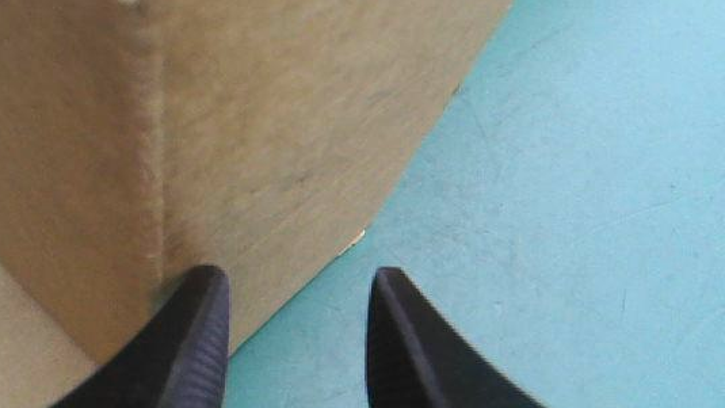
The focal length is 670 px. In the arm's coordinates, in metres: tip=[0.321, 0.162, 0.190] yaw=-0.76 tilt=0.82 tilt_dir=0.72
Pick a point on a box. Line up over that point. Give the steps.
Box: pixel (157, 60)
Going straight down, the gripper lands at: (256, 381)
Gap right in the image ≈ -0.022 m
Gap up in the image ≈ 0.013 m
Image right, in the arm's axes = (cos(yaw), sin(yaw)) = (cos(-0.76), sin(-0.76)) = (0.725, -0.689)
Image up, in the arm's axes = (-sin(yaw), cos(yaw)) = (0.689, 0.725)
Move = gap right · image right + gap up · image up = -0.022 · (0.725, -0.689) + 0.013 · (0.689, 0.725) = (-0.007, 0.025) m
New position = tip + move = (0.321, 0.162) + (-0.007, 0.025) = (0.314, 0.187) m
Distance to move = √((-0.007)² + 0.025²) = 0.026 m
Lined up before the move (within 0.02 m)? 0.026 ≥ 0.02, so no
